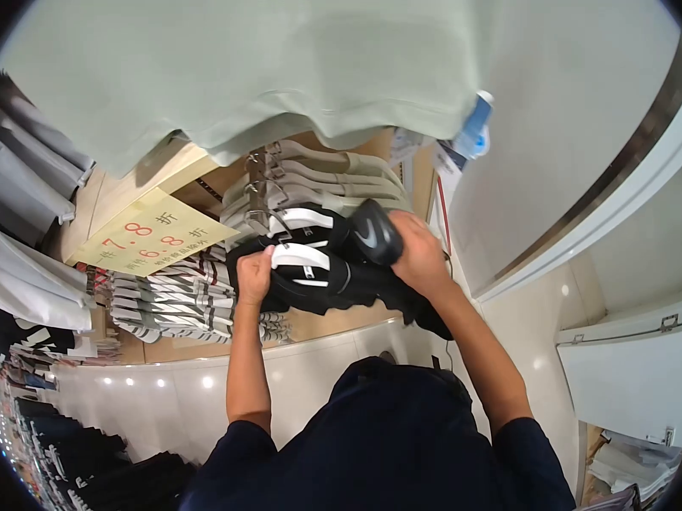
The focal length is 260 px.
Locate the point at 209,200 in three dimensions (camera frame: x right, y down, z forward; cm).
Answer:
(-41.4, -17.0, 73.4)

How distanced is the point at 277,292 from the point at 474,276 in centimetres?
134.6

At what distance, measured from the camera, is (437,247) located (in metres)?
0.392

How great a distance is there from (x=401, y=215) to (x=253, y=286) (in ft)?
0.966

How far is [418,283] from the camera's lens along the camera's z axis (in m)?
0.396

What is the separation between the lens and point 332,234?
1.562 feet

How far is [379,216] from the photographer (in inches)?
14.90

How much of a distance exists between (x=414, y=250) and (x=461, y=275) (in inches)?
51.19

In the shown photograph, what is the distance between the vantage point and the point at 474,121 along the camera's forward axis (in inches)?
6.22

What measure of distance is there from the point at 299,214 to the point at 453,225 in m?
1.316

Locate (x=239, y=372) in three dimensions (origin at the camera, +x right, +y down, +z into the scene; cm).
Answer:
(-19.2, 22.1, 43.1)

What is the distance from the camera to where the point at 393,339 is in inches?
58.61

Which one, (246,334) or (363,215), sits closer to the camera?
(363,215)

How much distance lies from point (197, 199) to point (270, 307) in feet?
1.318

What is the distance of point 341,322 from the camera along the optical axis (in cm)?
152.8

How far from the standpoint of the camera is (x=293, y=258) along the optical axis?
42.2 centimetres

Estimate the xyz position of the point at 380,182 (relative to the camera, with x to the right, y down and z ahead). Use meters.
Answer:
(0.086, -0.159, 0.547)

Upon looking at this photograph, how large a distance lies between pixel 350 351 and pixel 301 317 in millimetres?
370

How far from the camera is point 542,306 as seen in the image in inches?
41.08
